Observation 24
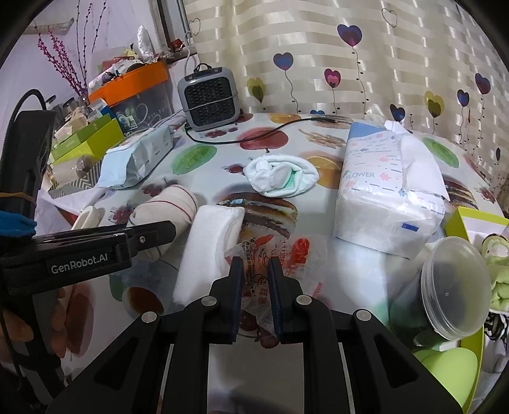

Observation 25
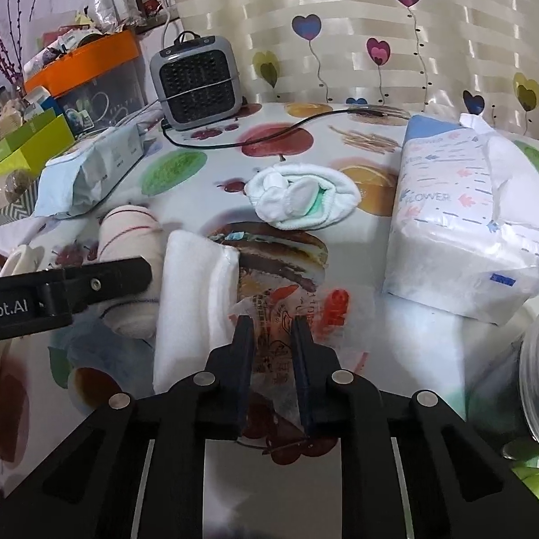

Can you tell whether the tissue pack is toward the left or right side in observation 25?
right
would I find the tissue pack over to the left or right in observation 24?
right
